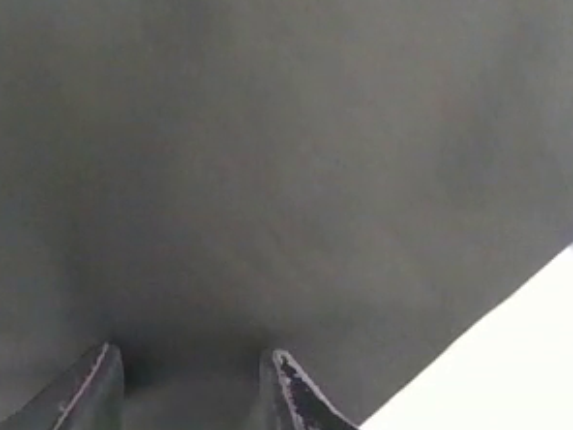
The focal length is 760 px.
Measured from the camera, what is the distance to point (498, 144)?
15.0 cm

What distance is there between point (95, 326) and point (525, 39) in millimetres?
97

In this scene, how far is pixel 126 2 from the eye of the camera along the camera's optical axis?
0.123 meters

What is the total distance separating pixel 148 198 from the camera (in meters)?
0.137

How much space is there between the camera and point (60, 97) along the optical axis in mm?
126

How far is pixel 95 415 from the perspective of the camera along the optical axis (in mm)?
110

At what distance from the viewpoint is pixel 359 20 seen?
134 millimetres

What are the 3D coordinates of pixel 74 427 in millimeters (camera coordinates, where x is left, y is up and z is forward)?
(28, -28, 98)

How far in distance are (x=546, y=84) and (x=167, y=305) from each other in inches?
3.30

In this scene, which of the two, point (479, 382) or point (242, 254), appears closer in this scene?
point (242, 254)

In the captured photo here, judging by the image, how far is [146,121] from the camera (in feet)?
0.431

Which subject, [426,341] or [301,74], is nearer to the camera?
[301,74]

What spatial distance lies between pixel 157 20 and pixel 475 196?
7.1 centimetres

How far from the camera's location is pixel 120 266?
0.463ft

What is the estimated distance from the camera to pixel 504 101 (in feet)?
0.479

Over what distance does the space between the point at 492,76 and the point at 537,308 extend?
0.055m

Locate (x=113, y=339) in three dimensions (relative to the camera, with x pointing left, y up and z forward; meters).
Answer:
(0.034, -0.025, 0.147)

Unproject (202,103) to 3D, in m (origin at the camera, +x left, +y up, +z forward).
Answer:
(0.015, 0.019, 0.132)

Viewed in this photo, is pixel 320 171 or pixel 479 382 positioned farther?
pixel 479 382

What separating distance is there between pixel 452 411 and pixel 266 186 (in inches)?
2.86

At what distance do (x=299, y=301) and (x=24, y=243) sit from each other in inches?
2.17
